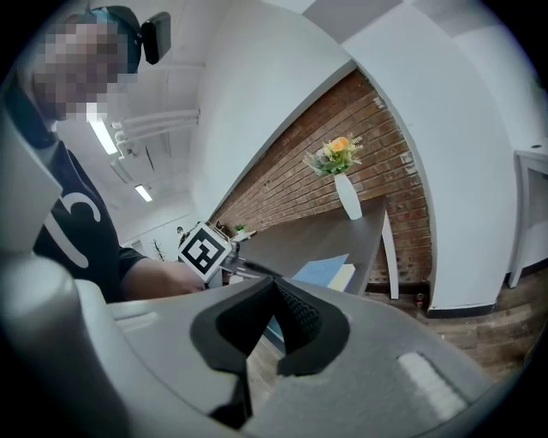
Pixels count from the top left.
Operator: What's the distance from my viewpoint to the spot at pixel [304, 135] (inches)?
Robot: 31.1in
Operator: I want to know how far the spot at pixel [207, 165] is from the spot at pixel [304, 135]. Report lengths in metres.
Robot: 1.827m
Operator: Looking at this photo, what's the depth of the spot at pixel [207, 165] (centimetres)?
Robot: 198.5cm
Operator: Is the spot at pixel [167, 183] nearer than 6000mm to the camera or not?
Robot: yes
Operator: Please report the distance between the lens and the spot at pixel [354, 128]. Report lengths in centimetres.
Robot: 56.0cm
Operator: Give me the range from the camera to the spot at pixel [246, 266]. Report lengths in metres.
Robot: 0.222m
